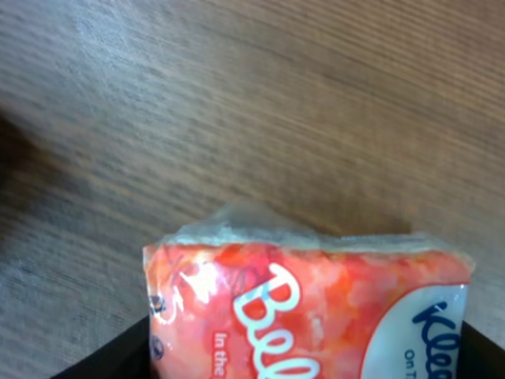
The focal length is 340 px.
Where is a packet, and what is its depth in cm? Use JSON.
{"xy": [284, 301], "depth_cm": 6.4}
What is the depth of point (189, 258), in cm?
6.7
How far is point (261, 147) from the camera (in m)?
0.100
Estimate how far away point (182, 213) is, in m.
0.100
